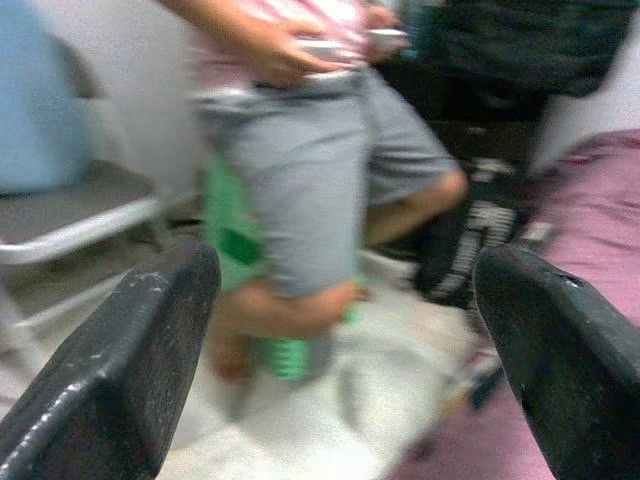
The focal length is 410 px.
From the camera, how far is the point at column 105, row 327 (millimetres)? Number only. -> 61
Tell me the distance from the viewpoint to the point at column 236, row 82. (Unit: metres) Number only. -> 0.686
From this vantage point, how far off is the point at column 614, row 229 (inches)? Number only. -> 35.3
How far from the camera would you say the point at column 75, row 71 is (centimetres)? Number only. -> 100.2
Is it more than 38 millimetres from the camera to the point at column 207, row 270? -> Yes
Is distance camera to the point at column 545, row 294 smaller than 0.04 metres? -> No
